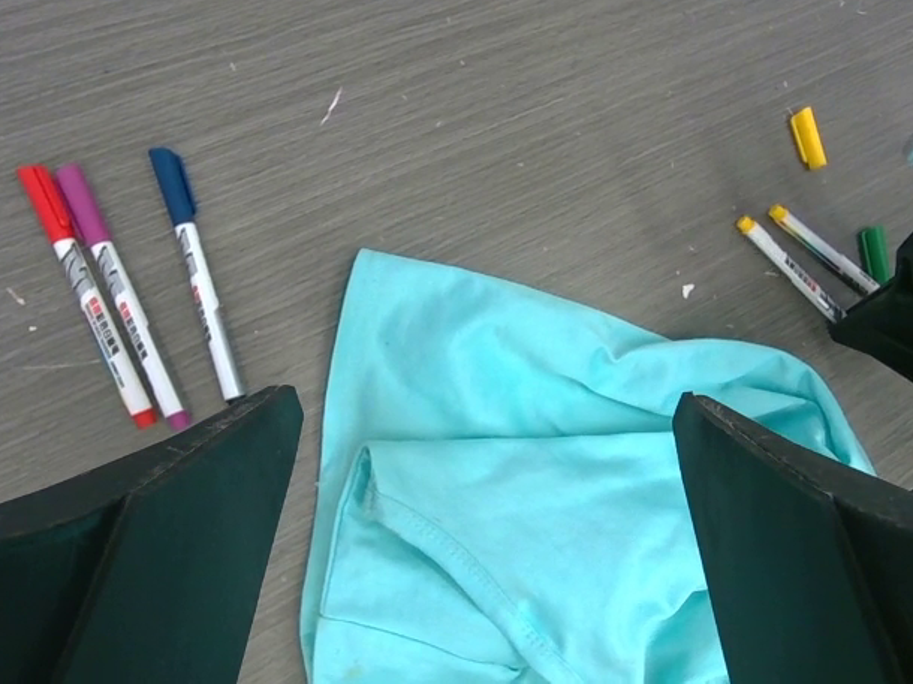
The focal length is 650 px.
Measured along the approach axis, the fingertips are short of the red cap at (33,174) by 6.9 inches.
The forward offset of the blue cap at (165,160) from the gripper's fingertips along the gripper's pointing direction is 7.7 inches.
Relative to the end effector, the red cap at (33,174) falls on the left.
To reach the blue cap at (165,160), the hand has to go left.
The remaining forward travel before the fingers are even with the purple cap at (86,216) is 6.4 inches.
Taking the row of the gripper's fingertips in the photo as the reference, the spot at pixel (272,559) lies below it.
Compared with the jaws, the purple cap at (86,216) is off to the left.
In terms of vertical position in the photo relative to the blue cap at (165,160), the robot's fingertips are further down.
